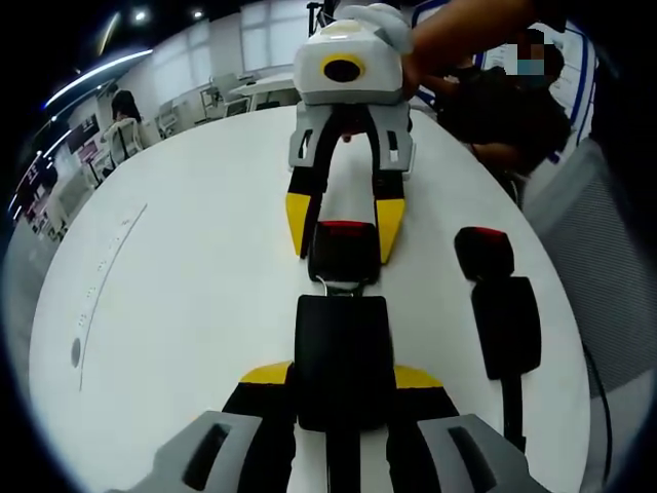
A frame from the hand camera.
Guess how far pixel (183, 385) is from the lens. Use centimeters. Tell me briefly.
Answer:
About 10.7 cm.
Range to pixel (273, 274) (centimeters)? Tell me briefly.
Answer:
About 16.3 cm from the camera.
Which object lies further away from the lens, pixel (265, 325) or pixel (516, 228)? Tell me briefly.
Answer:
Looks like pixel (516, 228).
